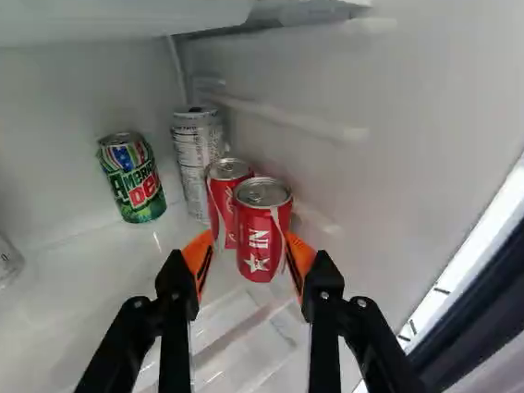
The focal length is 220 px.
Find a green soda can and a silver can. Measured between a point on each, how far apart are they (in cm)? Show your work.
Green soda can: at (134, 182), depth ≈ 28.7 cm
Silver can: at (192, 165), depth ≈ 27.1 cm
Gap across the image ≈ 8.3 cm
Depth gap = 28.7 − 27.1 = 1.6 cm
Straight-line distance = √(gap across the image² + depth gap²) = √(8.3² + 1.6²) = 8.5 cm
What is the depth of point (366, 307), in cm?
11.6
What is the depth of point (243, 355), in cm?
35.5
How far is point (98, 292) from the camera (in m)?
0.36
